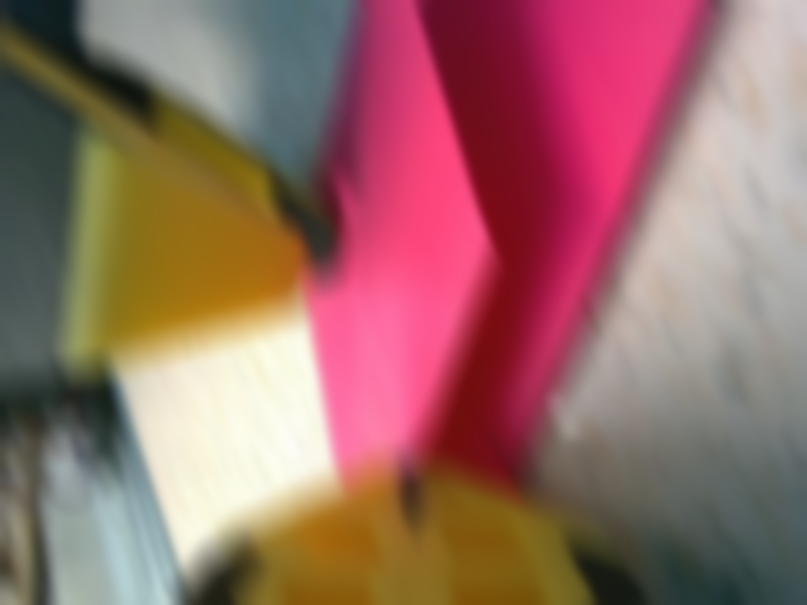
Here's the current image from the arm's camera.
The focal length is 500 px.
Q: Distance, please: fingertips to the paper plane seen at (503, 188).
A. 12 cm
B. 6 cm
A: B. 6 cm
